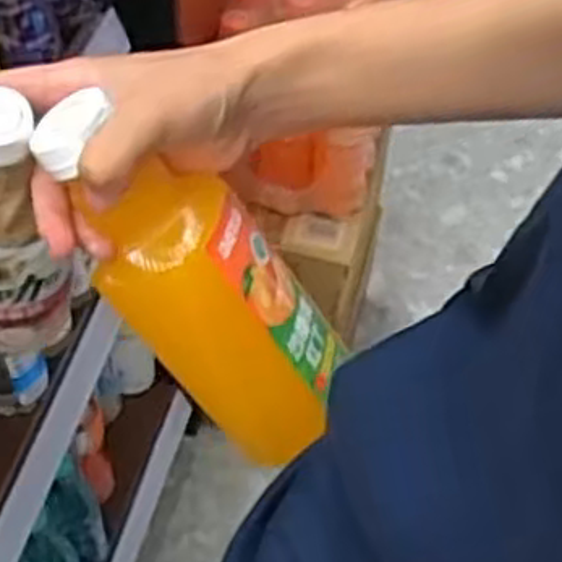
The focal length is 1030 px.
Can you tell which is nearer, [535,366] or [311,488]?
[535,366]

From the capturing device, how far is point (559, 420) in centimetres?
26.0

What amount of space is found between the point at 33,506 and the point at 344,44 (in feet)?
2.340

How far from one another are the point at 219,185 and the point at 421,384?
148mm

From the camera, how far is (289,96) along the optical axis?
0.461 metres

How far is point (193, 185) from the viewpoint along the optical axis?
0.476 metres

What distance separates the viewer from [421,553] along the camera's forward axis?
1.011 feet

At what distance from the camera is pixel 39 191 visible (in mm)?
449

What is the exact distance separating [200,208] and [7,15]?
1.396 ft

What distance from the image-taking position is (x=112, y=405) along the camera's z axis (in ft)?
4.742

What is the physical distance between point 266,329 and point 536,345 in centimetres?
19.4

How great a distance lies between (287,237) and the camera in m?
1.272

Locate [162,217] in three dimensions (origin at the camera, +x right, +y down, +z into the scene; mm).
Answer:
(-53, -28, 458)

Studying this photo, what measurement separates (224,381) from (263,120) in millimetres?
121

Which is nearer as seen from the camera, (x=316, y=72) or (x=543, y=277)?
(x=543, y=277)

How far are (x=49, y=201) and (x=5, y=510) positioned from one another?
637mm

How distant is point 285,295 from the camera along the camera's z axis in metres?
0.496

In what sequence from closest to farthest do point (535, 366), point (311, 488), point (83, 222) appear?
point (535, 366) < point (311, 488) < point (83, 222)

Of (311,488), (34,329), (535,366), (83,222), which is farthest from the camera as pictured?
(34,329)

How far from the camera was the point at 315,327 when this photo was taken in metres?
0.511

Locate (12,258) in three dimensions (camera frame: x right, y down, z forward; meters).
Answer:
(-0.126, -0.011, 0.477)

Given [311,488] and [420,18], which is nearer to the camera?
[311,488]

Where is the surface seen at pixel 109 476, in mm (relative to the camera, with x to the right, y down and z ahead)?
(-221, 253, 1306)
